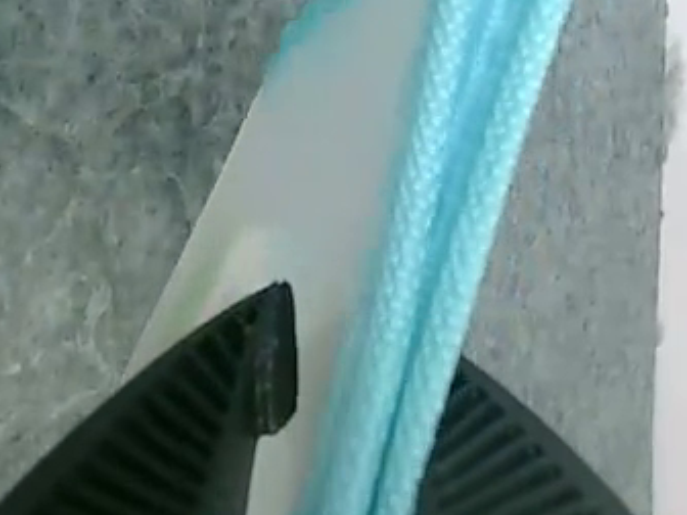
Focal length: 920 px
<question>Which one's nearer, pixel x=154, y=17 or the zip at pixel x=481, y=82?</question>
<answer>zip at pixel x=481, y=82</answer>
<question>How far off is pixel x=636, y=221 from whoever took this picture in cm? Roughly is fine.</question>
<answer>54</answer>
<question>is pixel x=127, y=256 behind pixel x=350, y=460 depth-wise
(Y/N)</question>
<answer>Y.</answer>
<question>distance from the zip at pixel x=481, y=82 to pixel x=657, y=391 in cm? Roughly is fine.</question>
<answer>50</answer>
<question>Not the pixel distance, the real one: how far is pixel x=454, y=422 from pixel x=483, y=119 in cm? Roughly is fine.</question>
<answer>4</answer>
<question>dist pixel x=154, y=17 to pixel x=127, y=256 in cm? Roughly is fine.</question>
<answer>9</answer>
